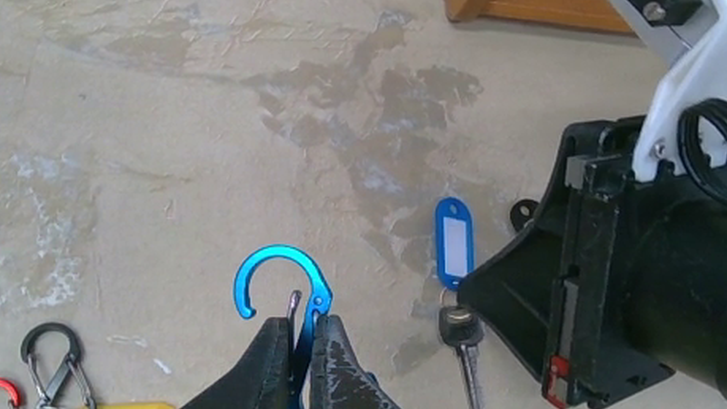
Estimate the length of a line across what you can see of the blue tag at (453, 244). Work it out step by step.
Physical size ≈ 4.8 cm
Edges: (453, 198), (453, 289)
Size in pixels = 289 − 198 = 91 px
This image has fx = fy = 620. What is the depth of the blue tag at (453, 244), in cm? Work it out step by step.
Depth = focal length × physical size / size in pixels = 620 × 4.8 / 91 = 32.7 cm
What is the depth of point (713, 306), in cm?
17.2
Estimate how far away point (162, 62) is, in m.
0.318
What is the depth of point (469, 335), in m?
0.297
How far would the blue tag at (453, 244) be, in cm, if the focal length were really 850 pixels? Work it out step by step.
Depth = focal length × physical size / size in pixels = 850 × 4.8 / 91 = 44.8 cm
